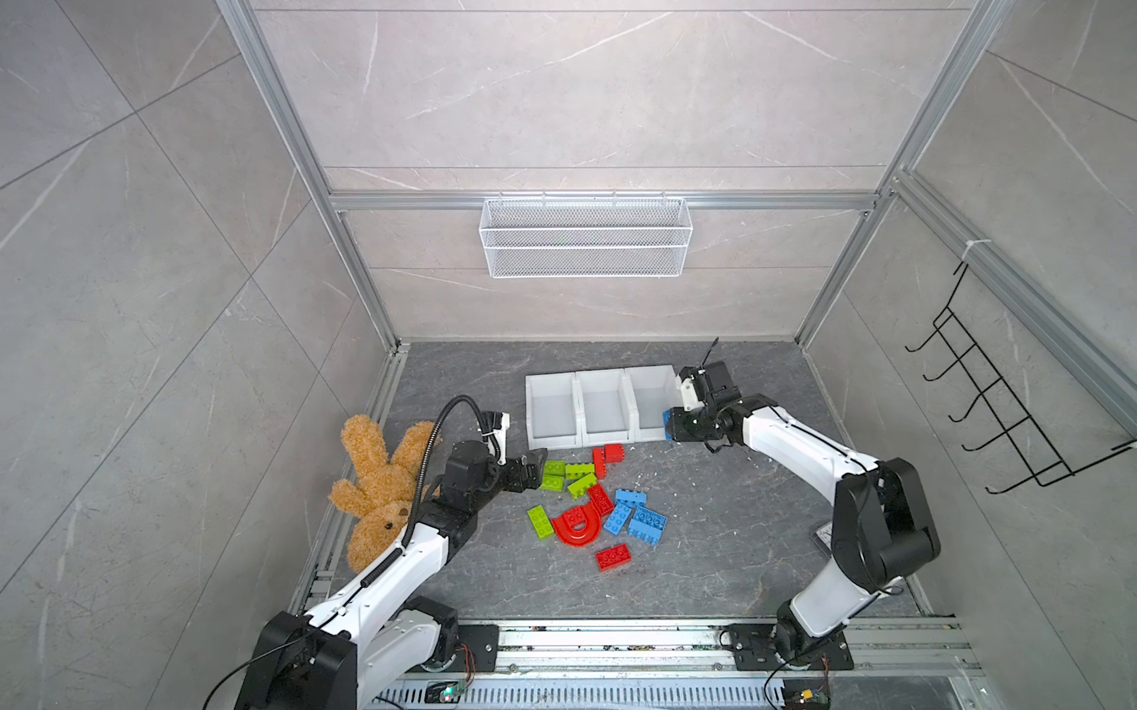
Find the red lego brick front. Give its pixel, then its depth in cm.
(617, 555), 83.5 cm
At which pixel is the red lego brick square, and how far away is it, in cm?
(613, 452), 96.8 cm
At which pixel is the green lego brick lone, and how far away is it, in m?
(540, 523), 0.876 m
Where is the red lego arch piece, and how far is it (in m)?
(578, 528), 0.887 m
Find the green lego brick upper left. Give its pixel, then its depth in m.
(558, 467), 0.975 m
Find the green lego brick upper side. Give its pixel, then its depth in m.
(571, 471), 0.944 m
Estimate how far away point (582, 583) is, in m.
0.824
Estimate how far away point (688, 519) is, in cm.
90.4
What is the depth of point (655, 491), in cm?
94.3
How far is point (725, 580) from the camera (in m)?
0.826
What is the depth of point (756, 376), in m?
1.155
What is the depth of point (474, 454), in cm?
64.9
